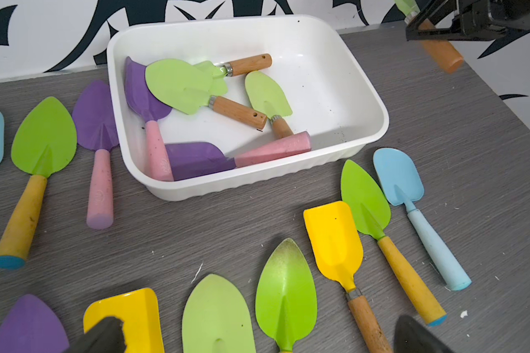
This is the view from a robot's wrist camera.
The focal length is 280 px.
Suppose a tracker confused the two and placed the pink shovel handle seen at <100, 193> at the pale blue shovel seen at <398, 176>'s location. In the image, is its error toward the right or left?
right
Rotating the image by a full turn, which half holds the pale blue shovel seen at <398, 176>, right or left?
right
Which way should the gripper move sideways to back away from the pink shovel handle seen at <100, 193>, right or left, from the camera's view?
right
